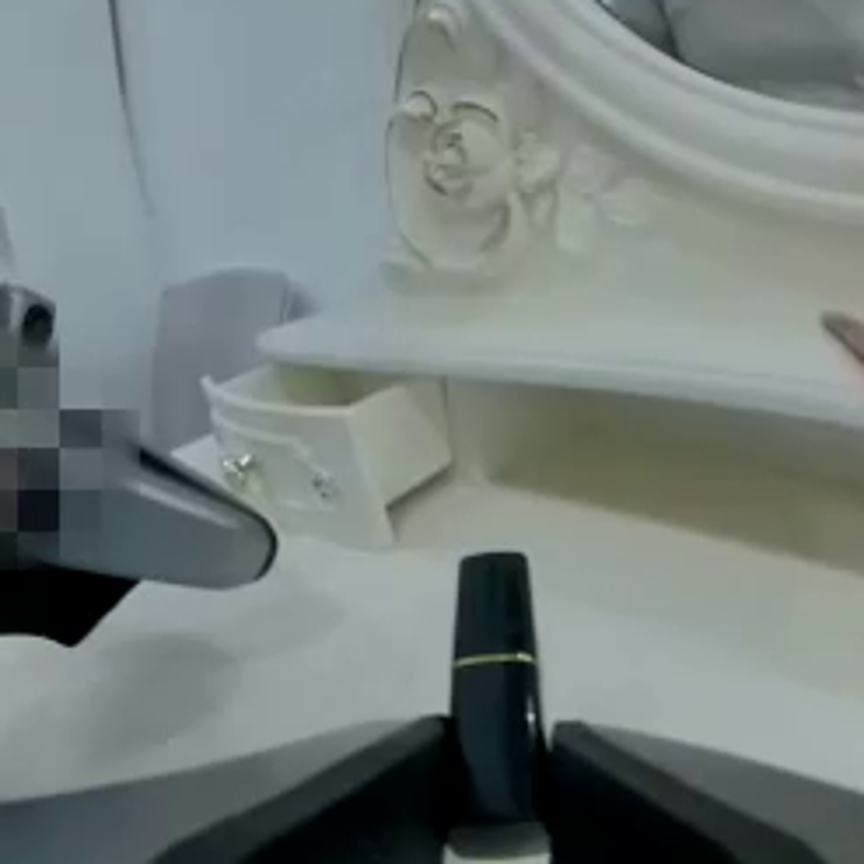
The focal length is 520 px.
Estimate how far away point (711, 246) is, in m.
0.260
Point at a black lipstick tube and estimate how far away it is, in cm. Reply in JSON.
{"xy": [494, 680], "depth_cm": 11.3}
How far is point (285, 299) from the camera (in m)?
0.564
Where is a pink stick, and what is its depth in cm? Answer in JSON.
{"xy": [862, 341], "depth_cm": 17.7}
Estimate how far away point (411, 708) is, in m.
0.174
